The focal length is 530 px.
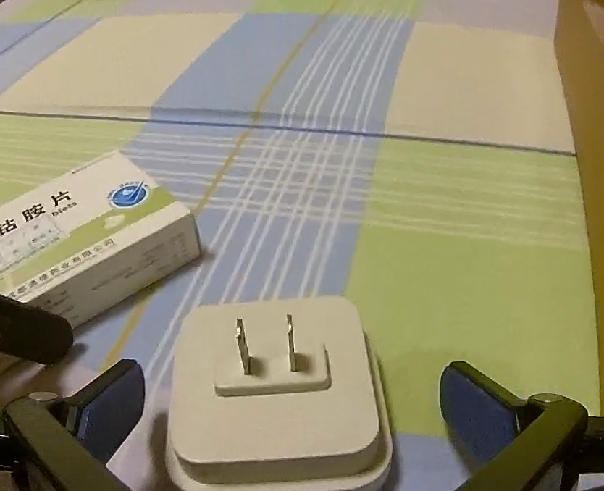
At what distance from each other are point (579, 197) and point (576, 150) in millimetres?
39

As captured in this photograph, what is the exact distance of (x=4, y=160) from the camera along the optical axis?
0.302m

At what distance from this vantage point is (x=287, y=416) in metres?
0.125

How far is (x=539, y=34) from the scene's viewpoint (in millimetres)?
395

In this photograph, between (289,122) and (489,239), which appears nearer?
(489,239)

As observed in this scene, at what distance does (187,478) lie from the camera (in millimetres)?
123

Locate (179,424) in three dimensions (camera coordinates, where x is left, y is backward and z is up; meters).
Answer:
(0.029, -0.124, -0.043)

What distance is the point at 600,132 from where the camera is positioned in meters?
0.217

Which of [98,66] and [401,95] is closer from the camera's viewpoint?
[401,95]

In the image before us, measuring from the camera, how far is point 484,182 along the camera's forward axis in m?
0.259

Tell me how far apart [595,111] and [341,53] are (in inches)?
7.81

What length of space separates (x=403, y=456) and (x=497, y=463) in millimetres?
93

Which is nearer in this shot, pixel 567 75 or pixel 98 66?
pixel 567 75

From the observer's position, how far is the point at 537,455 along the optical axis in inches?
2.93

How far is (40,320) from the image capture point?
16.8 cm

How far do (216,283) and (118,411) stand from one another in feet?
0.352

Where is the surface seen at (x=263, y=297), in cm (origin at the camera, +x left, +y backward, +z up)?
(1.5, -21.2, -2.0)

